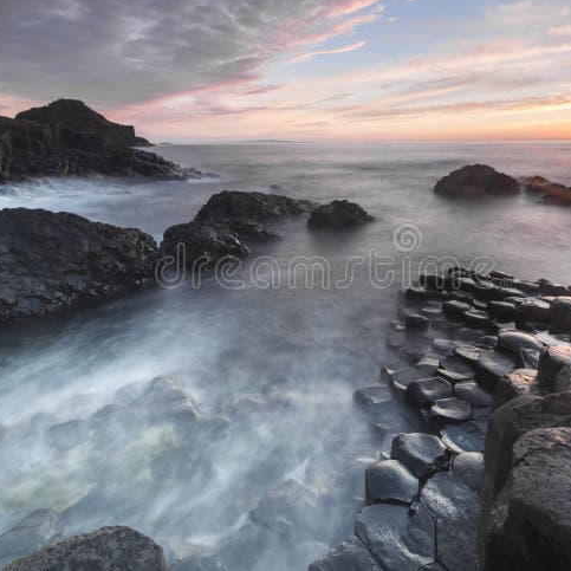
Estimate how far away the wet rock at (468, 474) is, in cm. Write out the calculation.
Endpoints: (475, 451), (475, 492)
Physical span ≈ 33.2 cm
Apparent span = 492 - 451 = 41 px
Focal length ≈ 390 px
Distance from the camera = focal length · physical span / apparent span = 390 · 33.2 / 41 = 315.8 cm
